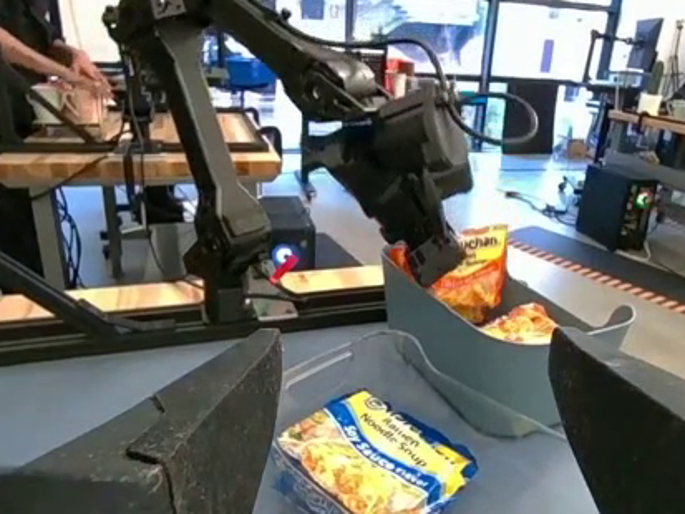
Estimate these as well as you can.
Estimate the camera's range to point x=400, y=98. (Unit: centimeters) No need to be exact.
approximately 48 centimeters

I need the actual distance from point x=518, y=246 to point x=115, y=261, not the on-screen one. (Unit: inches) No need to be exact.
approximately 92 inches

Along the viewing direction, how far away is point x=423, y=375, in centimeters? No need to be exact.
approximately 59 centimeters

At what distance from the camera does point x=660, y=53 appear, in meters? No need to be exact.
approximately 3.55 meters

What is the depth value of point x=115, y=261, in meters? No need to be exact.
approximately 2.48 meters

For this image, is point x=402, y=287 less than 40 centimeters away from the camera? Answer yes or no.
no

